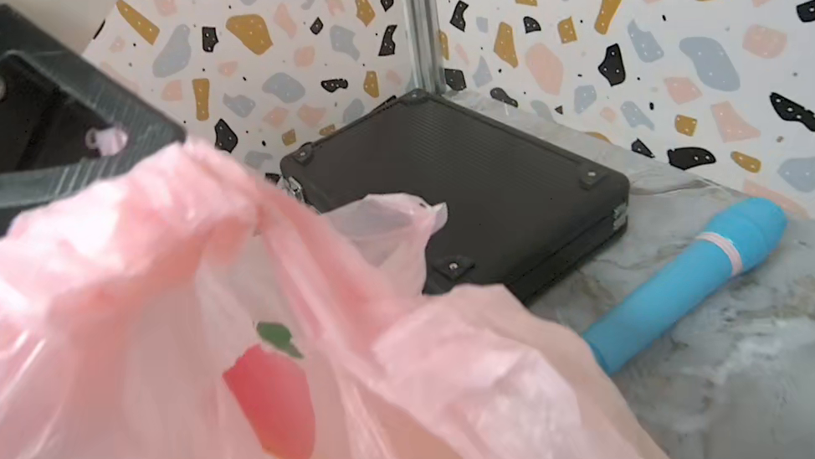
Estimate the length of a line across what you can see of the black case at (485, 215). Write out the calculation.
True size ≈ 30.7 cm
Opposite edges: (312, 142), (585, 257)
Size in the image = sqrt((585 - 312)^2 + (257 - 142)^2) = 296 px
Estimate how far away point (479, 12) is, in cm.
72.8
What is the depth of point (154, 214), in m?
0.105
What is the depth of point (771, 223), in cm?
43.1
